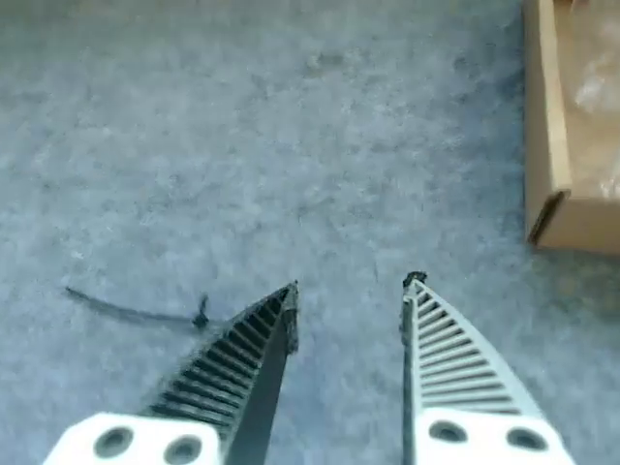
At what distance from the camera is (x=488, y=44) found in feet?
0.737

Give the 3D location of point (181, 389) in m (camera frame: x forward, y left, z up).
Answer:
(0.091, 0.026, -0.033)

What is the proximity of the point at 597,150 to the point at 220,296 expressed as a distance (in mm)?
169

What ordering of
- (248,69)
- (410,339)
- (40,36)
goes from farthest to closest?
(40,36)
(248,69)
(410,339)

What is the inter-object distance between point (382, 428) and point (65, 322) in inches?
5.82

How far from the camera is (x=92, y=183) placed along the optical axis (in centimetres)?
24.0

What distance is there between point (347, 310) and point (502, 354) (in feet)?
0.188

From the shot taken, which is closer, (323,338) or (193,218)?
(323,338)

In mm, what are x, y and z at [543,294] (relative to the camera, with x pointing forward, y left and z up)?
(161, -86, -23)

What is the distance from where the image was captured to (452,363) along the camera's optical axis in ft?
0.311

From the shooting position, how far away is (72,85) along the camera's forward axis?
286 millimetres

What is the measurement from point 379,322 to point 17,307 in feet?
0.566

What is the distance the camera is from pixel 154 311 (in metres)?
0.193

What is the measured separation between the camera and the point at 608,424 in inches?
5.43

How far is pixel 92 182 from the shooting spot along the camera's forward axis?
240 millimetres

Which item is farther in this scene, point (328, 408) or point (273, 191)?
point (273, 191)

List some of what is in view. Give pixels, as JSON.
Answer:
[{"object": "black cable tie", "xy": [201, 315]}]

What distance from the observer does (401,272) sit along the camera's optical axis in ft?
0.579
